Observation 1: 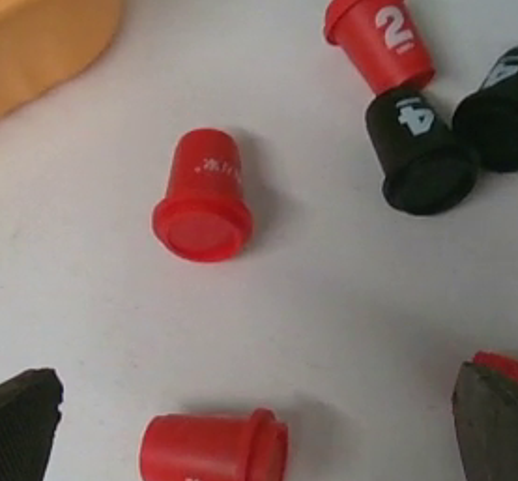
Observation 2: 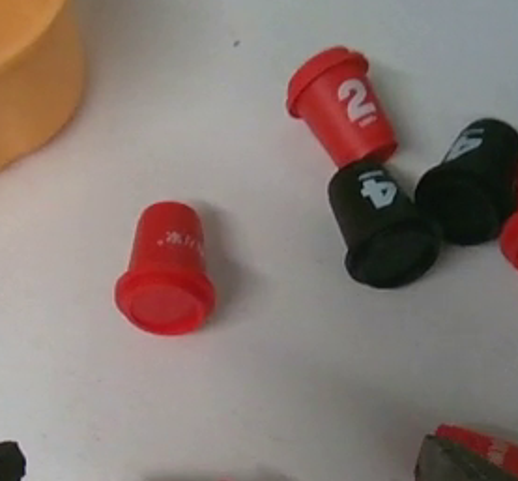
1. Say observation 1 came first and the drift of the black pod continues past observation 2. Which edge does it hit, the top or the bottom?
the bottom
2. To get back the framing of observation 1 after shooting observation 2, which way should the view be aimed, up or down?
down
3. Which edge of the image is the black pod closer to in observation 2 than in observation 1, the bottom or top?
bottom
